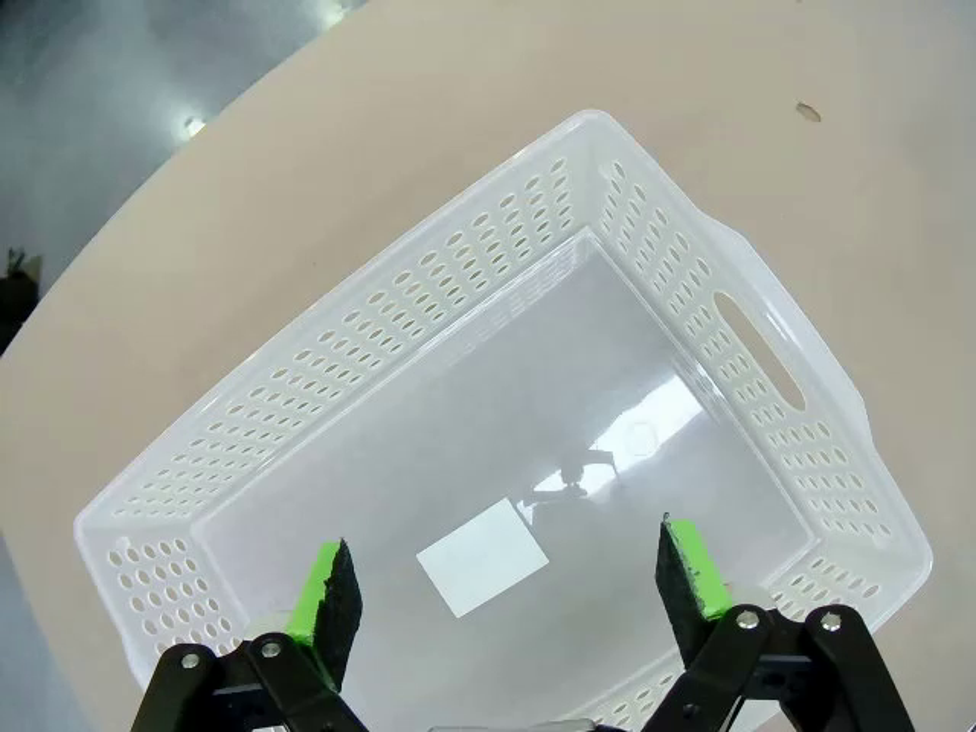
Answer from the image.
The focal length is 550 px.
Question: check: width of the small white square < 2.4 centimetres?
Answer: no

